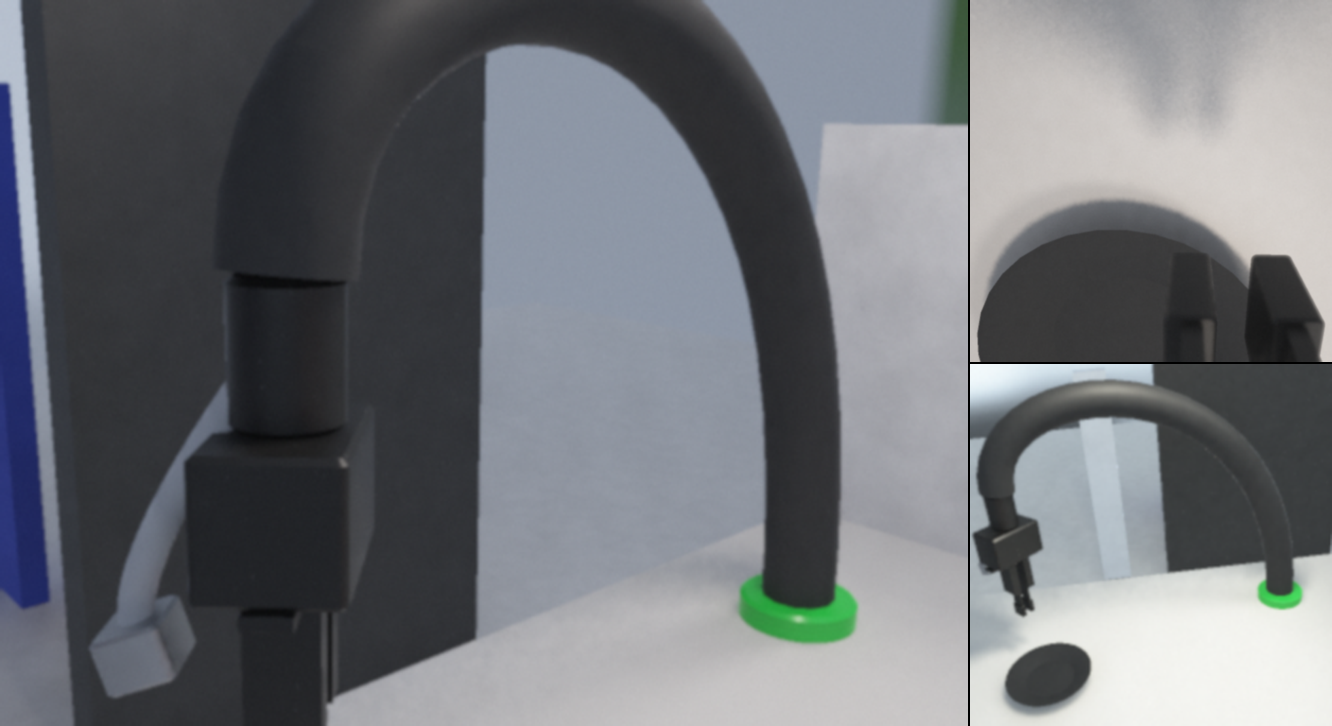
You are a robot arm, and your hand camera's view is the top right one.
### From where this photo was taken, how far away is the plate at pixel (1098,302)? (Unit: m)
~0.187 meters

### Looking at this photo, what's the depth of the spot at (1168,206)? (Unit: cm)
~17.0 centimeters

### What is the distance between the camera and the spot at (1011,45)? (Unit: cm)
~15.8 centimeters

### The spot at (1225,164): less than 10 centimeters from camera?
no

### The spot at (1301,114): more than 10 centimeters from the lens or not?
yes

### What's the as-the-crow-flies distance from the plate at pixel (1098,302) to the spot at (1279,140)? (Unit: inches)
~4.7 inches

